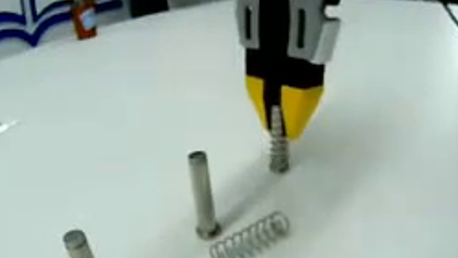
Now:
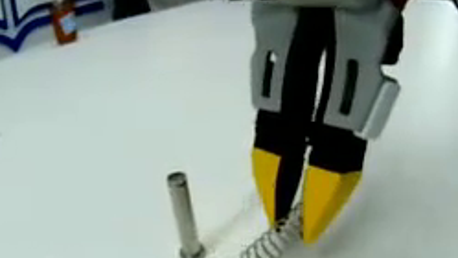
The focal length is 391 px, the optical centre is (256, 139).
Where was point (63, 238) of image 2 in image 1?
[82, 218]
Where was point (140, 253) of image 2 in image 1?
[157, 232]
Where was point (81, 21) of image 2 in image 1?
[100, 17]
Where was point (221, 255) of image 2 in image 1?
[235, 233]
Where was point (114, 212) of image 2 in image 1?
[133, 195]
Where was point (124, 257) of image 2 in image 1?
[141, 235]
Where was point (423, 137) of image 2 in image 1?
[432, 135]
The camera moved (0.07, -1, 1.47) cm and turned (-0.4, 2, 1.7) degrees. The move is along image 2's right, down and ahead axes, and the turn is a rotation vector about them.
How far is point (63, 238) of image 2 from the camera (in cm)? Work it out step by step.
Match in image 1: (82, 218)
Lens distortion: too large to triangulate
Estimated depth ≈ 25.2 cm
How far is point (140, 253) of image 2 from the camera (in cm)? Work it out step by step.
Match in image 1: (157, 232)
Lens distortion: too large to triangulate
Estimated depth ≈ 23.9 cm
